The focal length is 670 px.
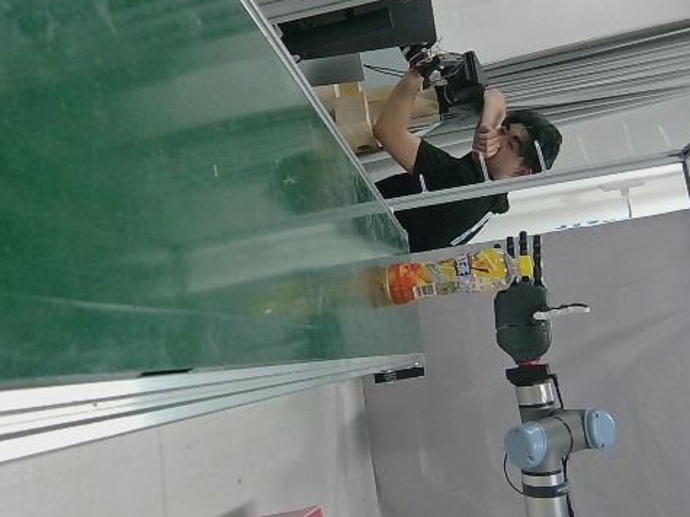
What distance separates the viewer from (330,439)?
4.443 feet

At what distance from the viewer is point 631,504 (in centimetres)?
163.9

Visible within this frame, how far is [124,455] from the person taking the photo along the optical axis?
1.984ft

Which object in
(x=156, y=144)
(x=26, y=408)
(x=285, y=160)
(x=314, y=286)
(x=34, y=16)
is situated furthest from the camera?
(x=314, y=286)

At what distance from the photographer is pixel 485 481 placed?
5.590ft

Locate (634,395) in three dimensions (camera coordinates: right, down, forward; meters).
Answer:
(0.704, 0.334, 1.662)

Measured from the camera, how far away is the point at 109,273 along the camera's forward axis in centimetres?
21.5

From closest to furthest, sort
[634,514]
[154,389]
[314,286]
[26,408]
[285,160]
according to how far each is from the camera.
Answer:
[26,408]
[154,389]
[285,160]
[314,286]
[634,514]

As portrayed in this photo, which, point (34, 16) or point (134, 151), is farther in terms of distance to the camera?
point (134, 151)

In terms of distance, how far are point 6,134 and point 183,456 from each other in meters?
0.61

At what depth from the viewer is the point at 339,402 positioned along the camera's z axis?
1.49 metres

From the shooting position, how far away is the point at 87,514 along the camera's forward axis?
1.770ft

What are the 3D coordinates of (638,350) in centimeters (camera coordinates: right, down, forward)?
(71.8, 22.5, 166.8)

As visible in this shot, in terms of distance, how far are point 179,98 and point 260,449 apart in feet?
2.43

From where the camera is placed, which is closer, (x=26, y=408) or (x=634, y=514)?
(x=26, y=408)

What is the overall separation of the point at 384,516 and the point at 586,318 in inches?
28.44

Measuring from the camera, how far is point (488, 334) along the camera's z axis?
5.699 ft

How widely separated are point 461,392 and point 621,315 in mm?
440

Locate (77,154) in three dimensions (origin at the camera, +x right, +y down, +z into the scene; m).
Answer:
(-0.083, -0.032, 0.205)

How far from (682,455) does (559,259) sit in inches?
21.23

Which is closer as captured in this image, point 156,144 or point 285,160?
point 156,144

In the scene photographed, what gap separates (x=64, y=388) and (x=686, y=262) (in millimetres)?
1732

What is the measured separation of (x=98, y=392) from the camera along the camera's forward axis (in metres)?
0.20
